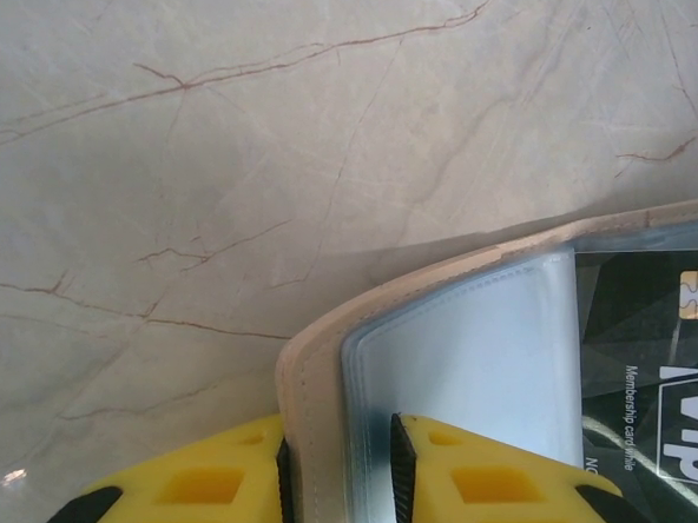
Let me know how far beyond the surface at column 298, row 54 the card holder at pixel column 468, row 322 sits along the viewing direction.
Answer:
0.9 in
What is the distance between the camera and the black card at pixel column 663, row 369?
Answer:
4.4 in
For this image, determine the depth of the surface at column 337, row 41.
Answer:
3.3 in
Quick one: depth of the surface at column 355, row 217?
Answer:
3.6 in
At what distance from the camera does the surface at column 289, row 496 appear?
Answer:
3.0 in
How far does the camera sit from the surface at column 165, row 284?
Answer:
3.1 in
